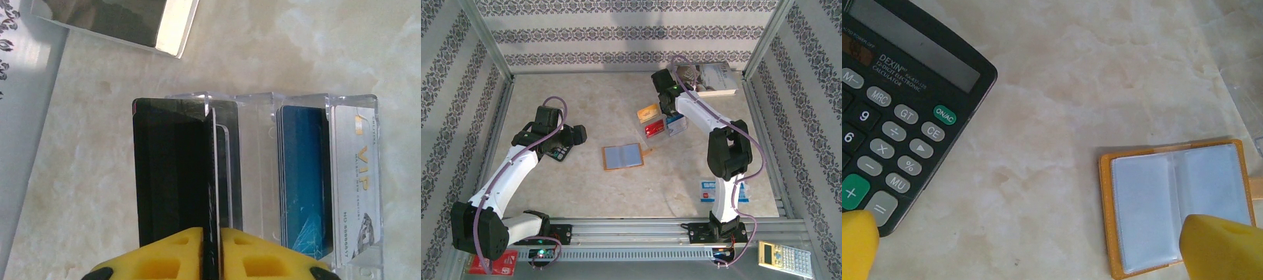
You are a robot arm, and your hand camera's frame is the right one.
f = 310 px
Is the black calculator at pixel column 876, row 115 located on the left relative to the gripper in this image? Yes
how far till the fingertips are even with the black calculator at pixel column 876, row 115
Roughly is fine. The black calculator at pixel column 876, row 115: 4 in.
